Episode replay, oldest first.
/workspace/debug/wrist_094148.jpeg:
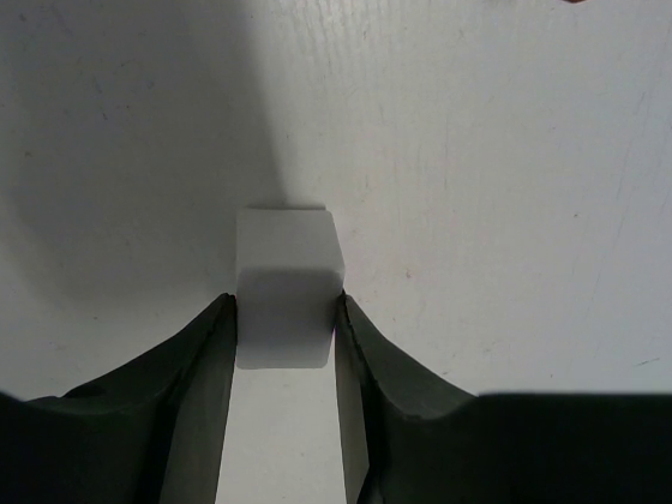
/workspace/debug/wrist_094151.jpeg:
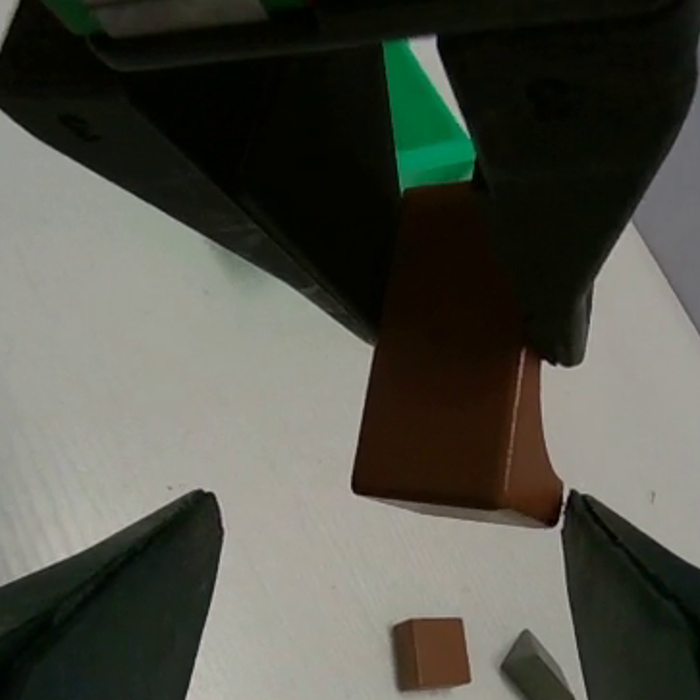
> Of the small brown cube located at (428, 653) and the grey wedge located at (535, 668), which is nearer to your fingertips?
small brown cube
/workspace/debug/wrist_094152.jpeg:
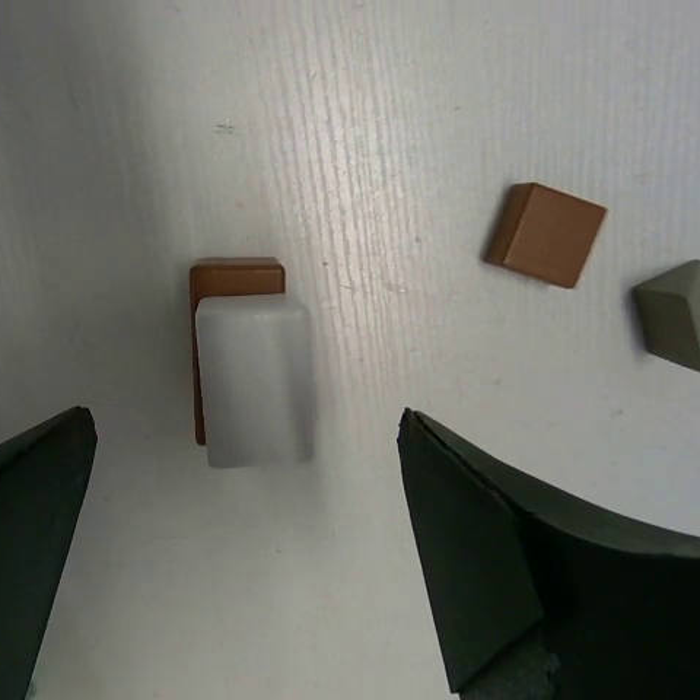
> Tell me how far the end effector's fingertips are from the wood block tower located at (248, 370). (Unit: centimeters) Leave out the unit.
1.4
